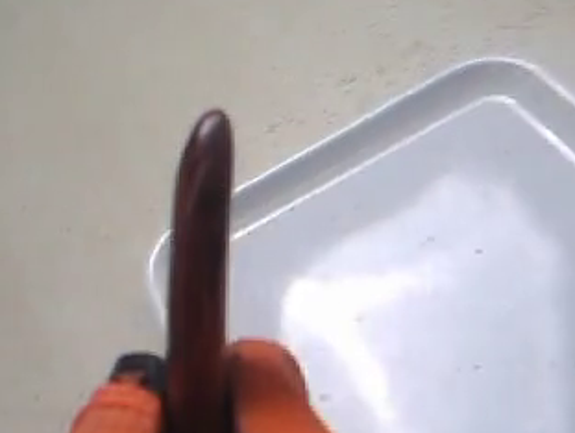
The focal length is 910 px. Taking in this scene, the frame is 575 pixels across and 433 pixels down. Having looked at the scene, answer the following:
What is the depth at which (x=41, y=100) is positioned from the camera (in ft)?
1.736

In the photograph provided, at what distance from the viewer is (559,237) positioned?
341 mm

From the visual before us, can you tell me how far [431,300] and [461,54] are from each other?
0.441 feet

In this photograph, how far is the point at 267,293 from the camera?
37.3 cm

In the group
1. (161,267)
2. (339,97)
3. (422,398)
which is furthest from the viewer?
(339,97)

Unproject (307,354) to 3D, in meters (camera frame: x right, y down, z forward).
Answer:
(0.007, 0.051, 0.347)

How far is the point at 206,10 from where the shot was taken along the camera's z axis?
0.527 metres

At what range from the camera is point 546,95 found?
382mm

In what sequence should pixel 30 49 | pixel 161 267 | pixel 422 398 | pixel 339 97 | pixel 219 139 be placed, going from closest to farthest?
pixel 219 139 < pixel 422 398 < pixel 161 267 < pixel 339 97 < pixel 30 49

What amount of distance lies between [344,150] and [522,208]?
8.3cm

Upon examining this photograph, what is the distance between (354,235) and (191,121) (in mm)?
130

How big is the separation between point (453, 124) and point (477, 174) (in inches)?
1.25

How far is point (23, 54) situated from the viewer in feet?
1.881

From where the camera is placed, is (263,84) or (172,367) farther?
(263,84)

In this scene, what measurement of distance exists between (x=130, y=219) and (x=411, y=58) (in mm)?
153

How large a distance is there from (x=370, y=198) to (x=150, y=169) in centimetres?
12.3

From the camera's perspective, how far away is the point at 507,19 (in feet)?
1.402

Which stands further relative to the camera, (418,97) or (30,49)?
(30,49)

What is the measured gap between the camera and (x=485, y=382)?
31.6cm

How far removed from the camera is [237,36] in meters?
0.498

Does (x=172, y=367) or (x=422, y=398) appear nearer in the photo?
(x=172, y=367)

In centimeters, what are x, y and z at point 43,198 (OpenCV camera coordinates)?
(-12.8, -0.9, 46.7)

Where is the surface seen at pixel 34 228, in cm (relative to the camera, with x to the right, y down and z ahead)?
(-12.9, 0.6, 45.4)
